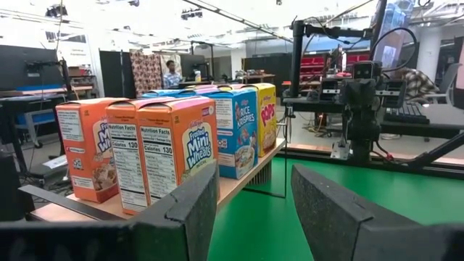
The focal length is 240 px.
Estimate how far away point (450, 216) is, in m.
0.462
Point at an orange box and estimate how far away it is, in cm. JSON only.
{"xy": [121, 109], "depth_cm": 22.4}
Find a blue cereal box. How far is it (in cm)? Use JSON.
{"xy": [235, 101], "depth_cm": 31.5}
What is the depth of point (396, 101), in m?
0.504
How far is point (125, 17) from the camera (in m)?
4.874
